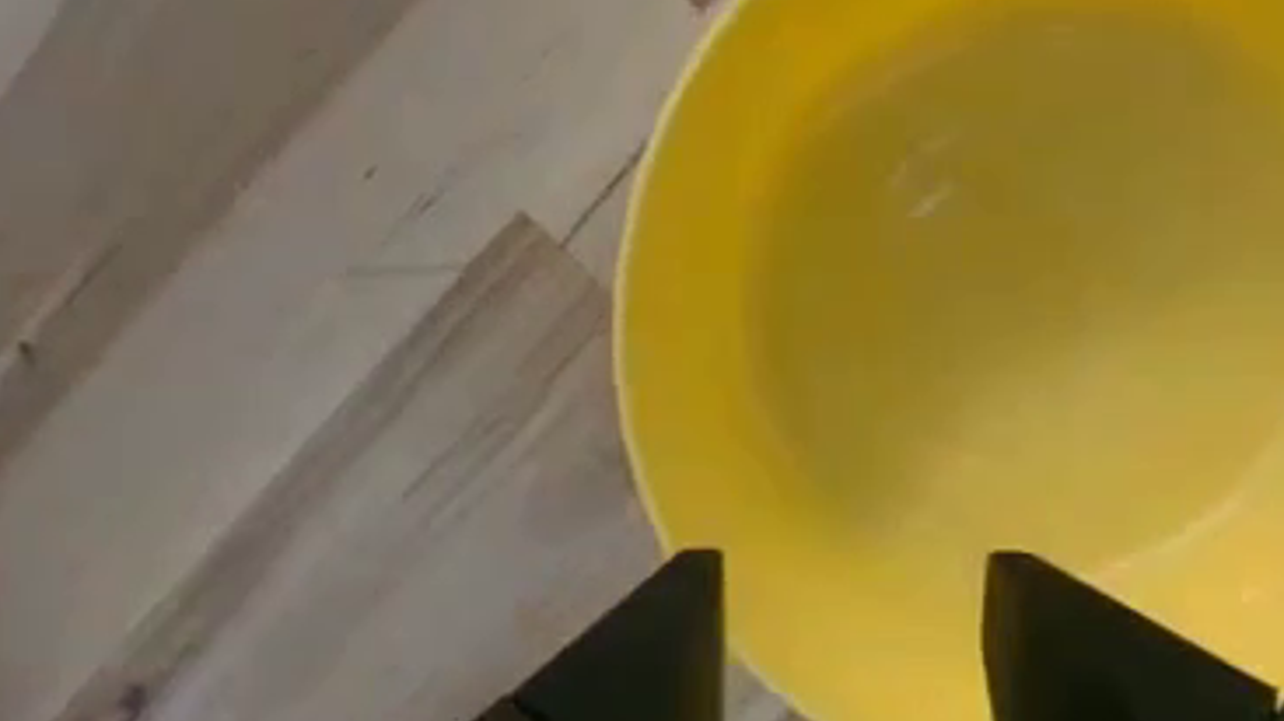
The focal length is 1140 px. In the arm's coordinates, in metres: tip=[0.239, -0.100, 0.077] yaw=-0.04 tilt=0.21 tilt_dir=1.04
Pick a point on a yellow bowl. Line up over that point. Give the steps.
Yellow bowl: pixel (1131, 260)
Going straight down, the gripper lands at: (773, 469)
Error right in the image ≈ 0.057 m
Error up in the image ≈ 0.031 m
Image right, in the arm's axes = (cos(yaw), sin(yaw)) = (cos(-0.04), sin(-0.04)) = (0.999, -0.040)
Image up, in the arm's axes = (-sin(yaw), cos(yaw)) = (0.040, 0.999)
Move = error right × image right + error up × image up = 0.057 × (0.999, -0.040) + 0.031 × (0.040, 0.999) = (0.058, 0.029) m
New position = tip + move = (0.239, -0.100) + (0.058, 0.029) = (0.297, -0.071) m
Length of the move = √(0.058² + 0.029²) = 0.065 m
Lined up already (within 0.02 m)? 0.065 ≥ 0.02, so no
